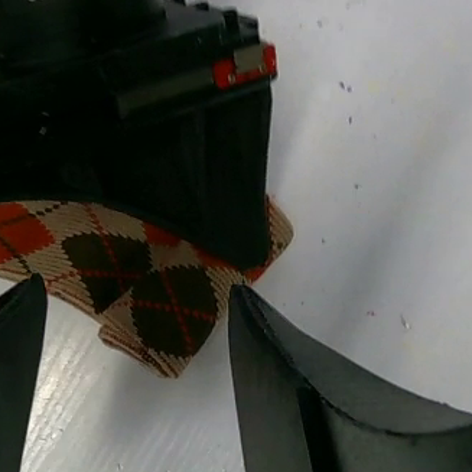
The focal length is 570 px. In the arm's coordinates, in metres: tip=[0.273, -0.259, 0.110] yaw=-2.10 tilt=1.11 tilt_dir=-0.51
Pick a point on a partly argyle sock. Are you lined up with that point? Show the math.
Partly argyle sock: pixel (155, 290)
Going straight down, the gripper lands at: (150, 317)
Error right in the image ≈ 0.001 m
Error up in the image ≈ 0.011 m
Image right, in the arm's axes = (cos(yaw), sin(yaw)) = (cos(-2.10), sin(-2.10)) = (-0.505, -0.863)
Image up, in the arm's axes = (-sin(yaw), cos(yaw)) = (0.863, -0.505)
Move = error right × image right + error up × image up = 0.001 × (-0.505, -0.863) + 0.011 × (0.863, -0.505) = (0.009, -0.006) m
Target = tip + move = (0.273, -0.259) + (0.009, -0.006) = (0.282, -0.265) m
Length of the move = √(0.009² + (-0.006)²) = 0.011 m
Lined up (within 0.02 m)? 0.011 < 0.02, so yes
